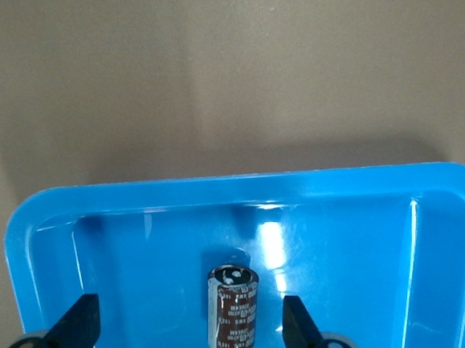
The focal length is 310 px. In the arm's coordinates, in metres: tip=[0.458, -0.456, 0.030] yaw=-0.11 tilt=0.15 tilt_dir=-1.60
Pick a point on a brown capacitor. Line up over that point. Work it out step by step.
Brown capacitor: at (232, 311)
Going straight down, the gripper lands at: (193, 279)
Gap right in the image ≈ 0.023 m
Gap up in the image ≈ -0.005 m
Image right, in the arm's axes = (cos(yaw), sin(yaw)) = (cos(-0.11), sin(-0.11)) = (0.994, -0.110)
Image up, in the arm's axes = (-sin(yaw), cos(yaw)) = (0.110, 0.994)
Move = gap right * image right + gap up * image up = 0.023 * (0.994, -0.110) + (-0.005) * (0.110, 0.994) = (0.022, -0.008) m
New position = tip + move = (0.458, -0.456) + (0.022, -0.008) = (0.480, -0.464) m
Length of the move = sqrt(0.022^2 + (-0.008)^2) = 0.023 m
Lined up before the move (within 0.02 m)? 0.023 >= 0.02, so no
